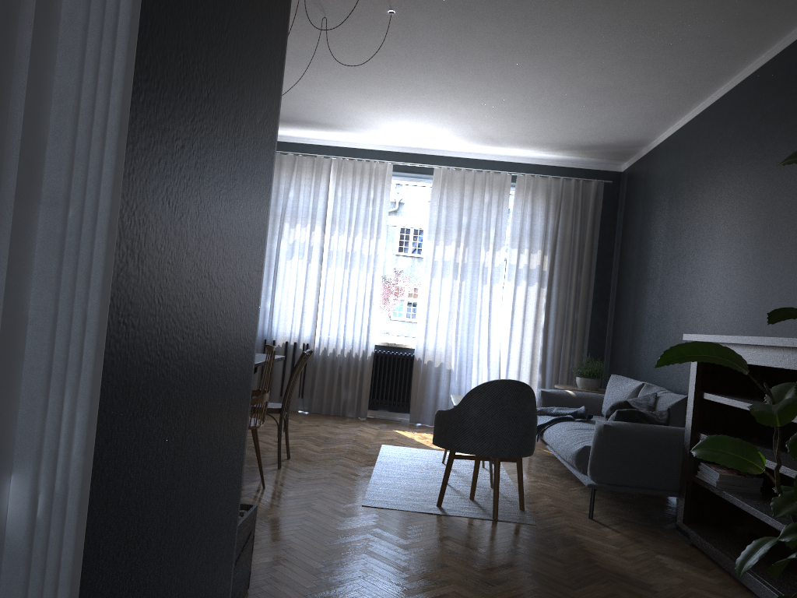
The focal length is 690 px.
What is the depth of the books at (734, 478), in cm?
372.7
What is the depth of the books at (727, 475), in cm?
372.9
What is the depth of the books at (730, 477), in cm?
373.1
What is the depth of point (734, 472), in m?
3.720
